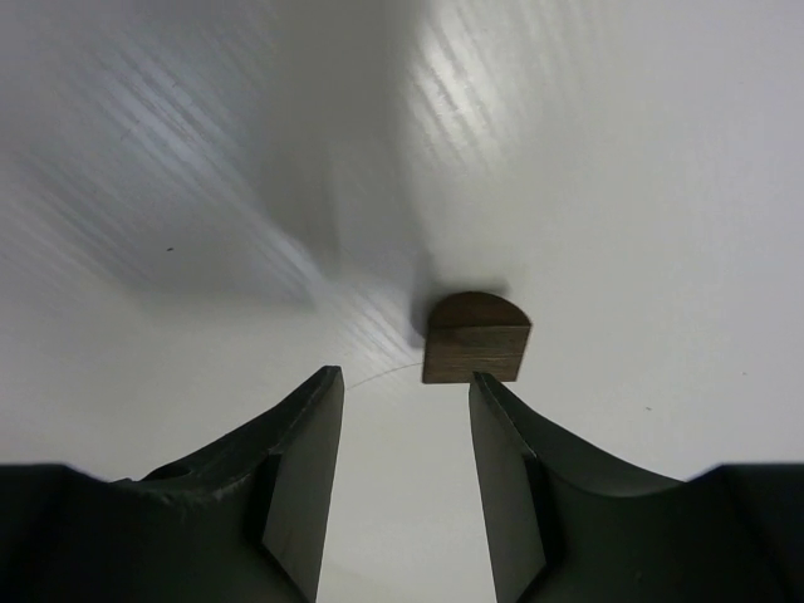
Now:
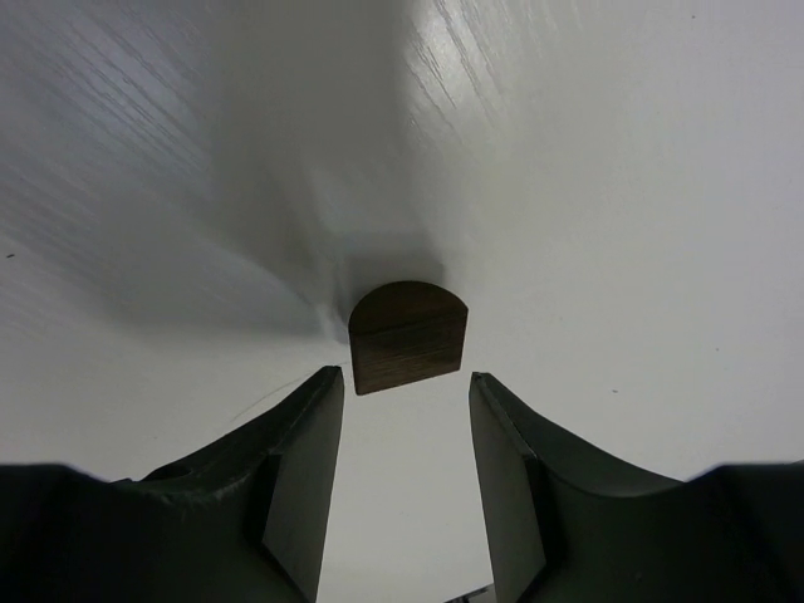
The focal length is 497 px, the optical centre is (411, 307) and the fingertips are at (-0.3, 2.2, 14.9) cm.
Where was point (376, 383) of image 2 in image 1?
[441, 376]
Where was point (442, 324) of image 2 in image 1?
[506, 333]
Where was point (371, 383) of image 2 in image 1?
[437, 375]
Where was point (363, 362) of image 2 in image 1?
[433, 354]
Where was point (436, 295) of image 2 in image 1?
[502, 306]
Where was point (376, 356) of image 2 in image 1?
[444, 350]
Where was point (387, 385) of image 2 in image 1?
[450, 379]
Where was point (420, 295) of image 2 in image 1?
[487, 304]
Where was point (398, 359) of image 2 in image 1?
[463, 358]
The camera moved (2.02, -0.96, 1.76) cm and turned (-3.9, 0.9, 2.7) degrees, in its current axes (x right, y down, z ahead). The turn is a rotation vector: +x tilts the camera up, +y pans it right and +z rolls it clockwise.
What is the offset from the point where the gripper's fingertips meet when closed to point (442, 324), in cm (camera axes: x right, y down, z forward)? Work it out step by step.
Same point in image 1: (506, 333)
Lens distortion: small
Without the rotation = (506, 333) rotated by (3.9, -0.9, -2.7) degrees = (498, 295)
Parallax in x = 498 - 442 = 56 px
Pixels from centre = 498 - 411 = 87 px
Depth = (focal length * move right - pixels from centre * move ahead) / parallax = (497 * 2.02 - 87 * 1.76) / 56 = (1003.94 - 153.12) / 56 = 850.82 / 56 = 15.2 cm
Right of the camera = (x - centre x) * depth / focal length = (442 - 411) * 15.2 / 497 = 0.9 cm
Down from the camera = (y - centre y) * depth / focal length = (324 - 307) * 15.2 / 497 = 0.5 cm
From the fingertips = (right, down, depth) - fingertips = (0.9, 0.5, 15.2) - (-0.3, 2.2, 14.9) = (1.2, -1.7, 0.3) cm
Would the fingertips close on that exact spot? maybe
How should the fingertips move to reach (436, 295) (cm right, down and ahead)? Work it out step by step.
Same point in image 1: (502, 306)
Lens distortion: small
Without the rotation = (502, 306) rotated by (3.9, -0.9, -2.7) degrees = (493, 268)
Parallax in x = 493 - 436 = 57 px
Pixels from centre = 493 - 411 = 82 px
Depth = (focal length * move right - pixels from centre * move ahead) / parallax = (497 * 2.02 - 82 * 1.76) / 57 = (1003.94 - 144.32) / 57 = 859.62 / 57 = 15.1 cm
Right of the camera = (x - centre x) * depth / focal length = (436 - 411) * 15.1 / 497 = 0.8 cm
Down from the camera = (y - centre y) * depth / focal length = (295 - 307) * 15.1 / 497 = -0.4 cm
From the fingertips = (right, down, depth) - fingertips = (0.8, -0.4, 15.1) - (-0.3, 2.2, 14.9) = (1.1, -2.6, 0.2) cm
Would the fingertips close on that exact spot? no
